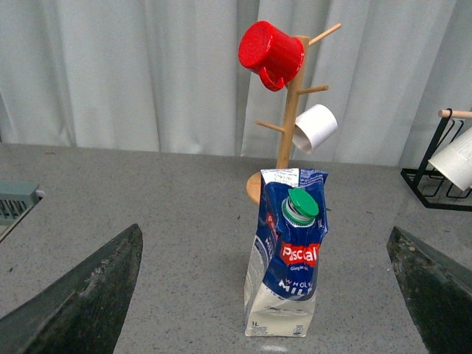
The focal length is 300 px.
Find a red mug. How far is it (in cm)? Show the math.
Pixel: (273, 54)
Edge pixels: (246, 31), (295, 75)
Span in pixels = √((295 - 246)² + (75 - 31)²) = 66 px
Physical span ≈ 9.3 cm
Depth = focal length × physical span / span in pixels = 300 × 9.3 / 66 = 42.3 cm
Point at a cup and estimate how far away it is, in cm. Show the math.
Pixel: (315, 125)
Edge pixels: (294, 144), (330, 111)
Span in pixels = √((330 - 294)² + (144 - 111)²) = 49 px
Physical span ≈ 8.8 cm
Depth = focal length × physical span / span in pixels = 300 × 8.8 / 49 = 53.9 cm
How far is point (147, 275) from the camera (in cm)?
41.6
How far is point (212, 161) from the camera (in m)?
0.69
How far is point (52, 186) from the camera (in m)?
0.58
